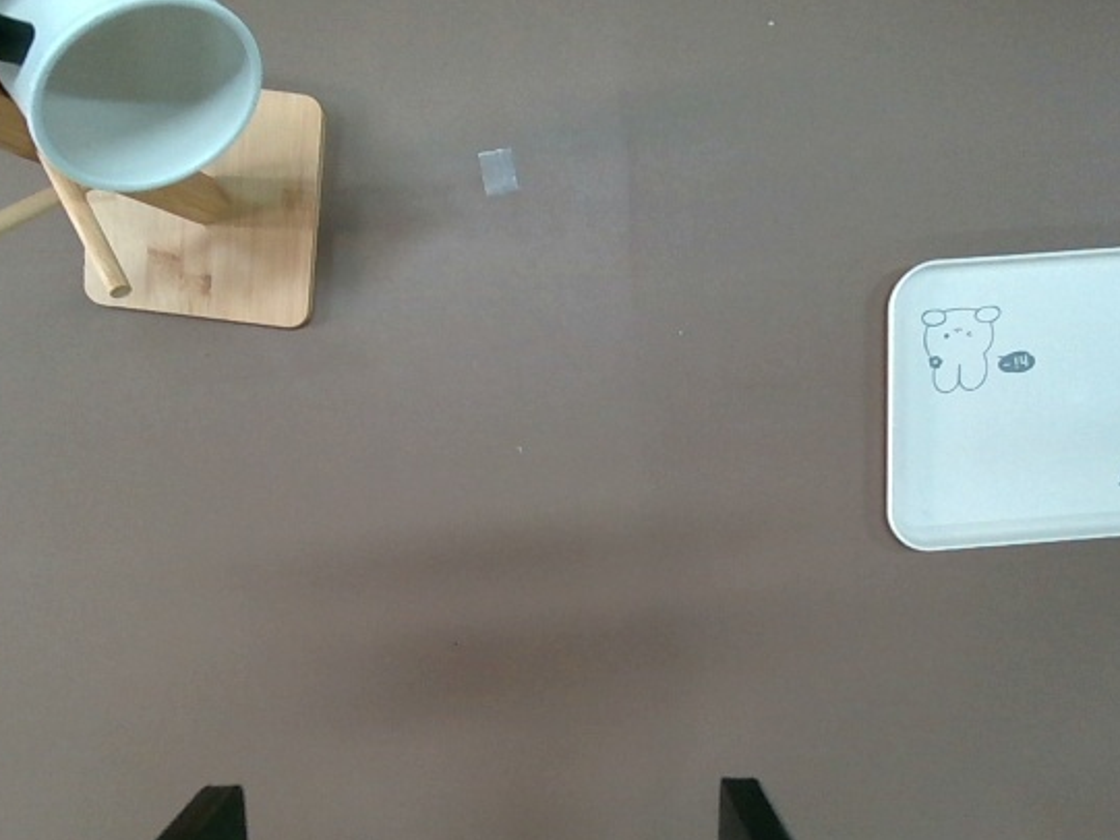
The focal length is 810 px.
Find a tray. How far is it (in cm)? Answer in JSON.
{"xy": [1040, 410], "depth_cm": 61.3}
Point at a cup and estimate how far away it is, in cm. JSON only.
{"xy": [133, 85], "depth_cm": 34.9}
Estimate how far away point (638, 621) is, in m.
0.637
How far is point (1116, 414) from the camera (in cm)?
61.5
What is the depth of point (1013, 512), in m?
0.625
